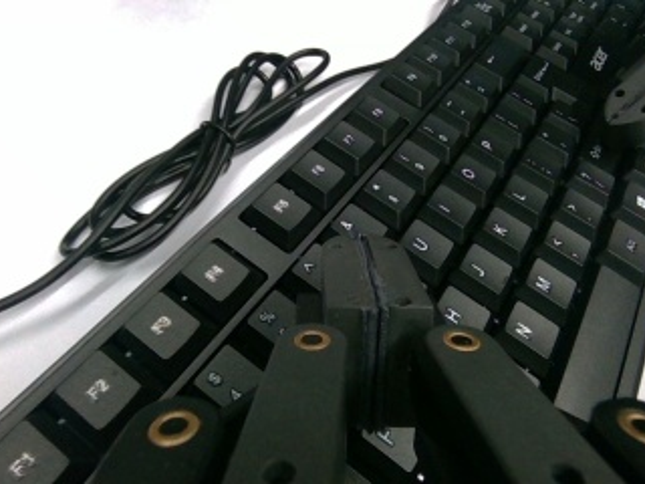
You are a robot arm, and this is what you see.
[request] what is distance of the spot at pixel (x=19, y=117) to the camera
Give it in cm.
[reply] 16.0
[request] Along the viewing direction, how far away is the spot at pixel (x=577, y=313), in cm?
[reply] 13.3
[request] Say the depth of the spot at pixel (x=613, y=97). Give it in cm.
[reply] 16.8
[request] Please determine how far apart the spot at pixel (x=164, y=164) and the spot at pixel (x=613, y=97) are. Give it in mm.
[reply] 170
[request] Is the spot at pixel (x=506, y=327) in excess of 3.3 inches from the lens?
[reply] Yes
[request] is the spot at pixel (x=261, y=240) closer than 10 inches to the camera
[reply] Yes
